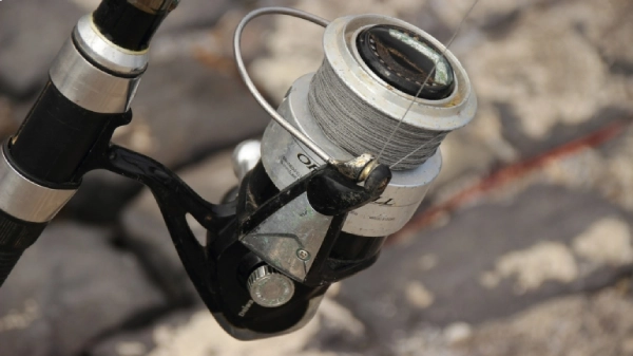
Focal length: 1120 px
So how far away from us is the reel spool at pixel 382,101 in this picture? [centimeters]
Approximately 35.2 centimeters.

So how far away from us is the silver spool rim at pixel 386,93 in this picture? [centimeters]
Approximately 35.3 centimeters.

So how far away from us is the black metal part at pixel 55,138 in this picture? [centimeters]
Approximately 35.9 centimeters.

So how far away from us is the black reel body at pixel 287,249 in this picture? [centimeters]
Approximately 37.2 centimeters.

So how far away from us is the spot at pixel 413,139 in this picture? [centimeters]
Approximately 36.4 centimeters.

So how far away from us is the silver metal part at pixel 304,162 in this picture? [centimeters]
Approximately 36.8 centimeters.

